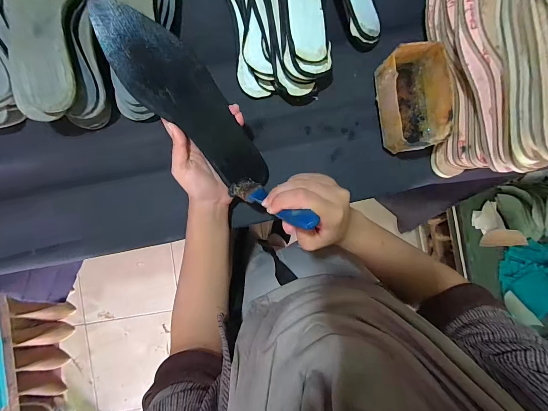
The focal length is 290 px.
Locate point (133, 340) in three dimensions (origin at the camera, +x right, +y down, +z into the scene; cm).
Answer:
(-64.5, 62.0, 133.0)

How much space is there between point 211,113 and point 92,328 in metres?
1.374

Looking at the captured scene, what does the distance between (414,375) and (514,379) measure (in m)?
0.074

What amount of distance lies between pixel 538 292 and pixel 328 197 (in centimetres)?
77.0

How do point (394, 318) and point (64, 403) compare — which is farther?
point (64, 403)

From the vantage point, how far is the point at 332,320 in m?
0.277

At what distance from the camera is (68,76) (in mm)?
323

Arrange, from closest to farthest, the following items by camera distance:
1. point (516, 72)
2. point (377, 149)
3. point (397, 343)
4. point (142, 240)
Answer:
point (397, 343) → point (516, 72) → point (377, 149) → point (142, 240)

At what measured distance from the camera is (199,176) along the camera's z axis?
1.133 ft

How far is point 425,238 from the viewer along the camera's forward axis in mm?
1128

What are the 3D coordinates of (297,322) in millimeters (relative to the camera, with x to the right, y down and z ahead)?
(23, 113, 279)

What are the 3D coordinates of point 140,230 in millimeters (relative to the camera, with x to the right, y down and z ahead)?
(-326, 62, 704)

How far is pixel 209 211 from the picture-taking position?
1.200ft

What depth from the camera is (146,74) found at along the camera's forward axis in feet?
0.986

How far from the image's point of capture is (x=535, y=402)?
0.208 metres

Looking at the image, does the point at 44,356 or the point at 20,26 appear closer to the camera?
the point at 20,26

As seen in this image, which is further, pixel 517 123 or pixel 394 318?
pixel 517 123

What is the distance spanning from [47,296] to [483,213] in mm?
1191

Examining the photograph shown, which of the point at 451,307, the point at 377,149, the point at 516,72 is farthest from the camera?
the point at 377,149

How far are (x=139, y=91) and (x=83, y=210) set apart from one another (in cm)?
40.1

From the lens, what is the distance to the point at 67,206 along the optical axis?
1.831 feet

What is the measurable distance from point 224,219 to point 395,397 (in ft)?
0.839

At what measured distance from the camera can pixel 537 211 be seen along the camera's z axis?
0.673 meters
